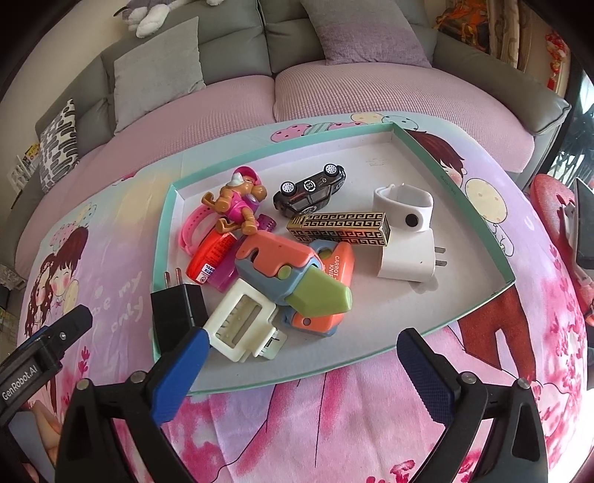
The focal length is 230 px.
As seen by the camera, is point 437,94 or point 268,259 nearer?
point 268,259

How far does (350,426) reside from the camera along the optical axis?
12.7 centimetres

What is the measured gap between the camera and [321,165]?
243mm

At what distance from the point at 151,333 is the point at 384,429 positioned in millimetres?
217

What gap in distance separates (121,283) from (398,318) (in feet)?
0.966

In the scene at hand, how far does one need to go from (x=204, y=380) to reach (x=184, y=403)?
0.031 metres

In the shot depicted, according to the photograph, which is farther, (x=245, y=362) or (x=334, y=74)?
(x=334, y=74)

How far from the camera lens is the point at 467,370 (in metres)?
0.126

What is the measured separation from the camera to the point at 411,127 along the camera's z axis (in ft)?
0.879

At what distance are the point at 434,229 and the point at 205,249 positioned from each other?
203 mm

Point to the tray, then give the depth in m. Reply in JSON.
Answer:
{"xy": [480, 225], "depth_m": 0.155}

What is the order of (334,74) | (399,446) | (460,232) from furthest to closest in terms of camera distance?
(334,74) → (460,232) → (399,446)

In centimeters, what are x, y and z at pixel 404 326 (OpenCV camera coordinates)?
(7.6, 4.7, 15.1)

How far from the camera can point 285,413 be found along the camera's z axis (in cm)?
13.6

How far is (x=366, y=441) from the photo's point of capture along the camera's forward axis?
118 millimetres

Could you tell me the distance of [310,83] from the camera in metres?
0.422

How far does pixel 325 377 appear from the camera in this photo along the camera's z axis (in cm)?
14.7

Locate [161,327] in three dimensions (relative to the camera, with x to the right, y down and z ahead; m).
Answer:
(-0.104, 0.048, 0.142)

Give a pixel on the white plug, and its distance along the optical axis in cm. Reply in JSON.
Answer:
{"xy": [407, 256], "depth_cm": 14.9}
